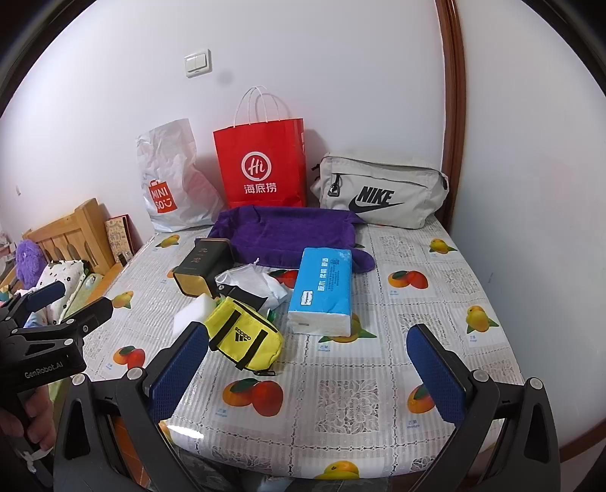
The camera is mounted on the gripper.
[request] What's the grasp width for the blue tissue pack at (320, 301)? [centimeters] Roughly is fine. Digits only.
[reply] 9
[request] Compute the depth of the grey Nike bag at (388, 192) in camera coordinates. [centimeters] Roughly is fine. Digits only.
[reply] 56
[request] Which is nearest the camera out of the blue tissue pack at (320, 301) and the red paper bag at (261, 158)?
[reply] blue tissue pack
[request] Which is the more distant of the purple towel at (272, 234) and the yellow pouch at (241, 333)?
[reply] purple towel
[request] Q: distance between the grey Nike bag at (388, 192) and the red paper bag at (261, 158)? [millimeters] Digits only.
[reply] 341
